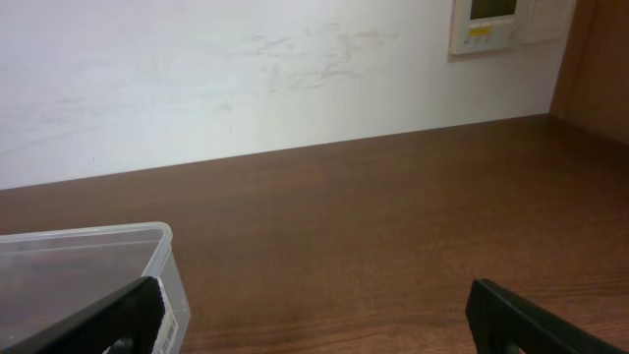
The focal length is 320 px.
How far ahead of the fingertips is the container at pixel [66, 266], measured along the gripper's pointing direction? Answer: 0.147 m.
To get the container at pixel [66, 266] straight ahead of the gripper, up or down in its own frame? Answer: Down.
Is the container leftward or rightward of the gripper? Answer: Left.
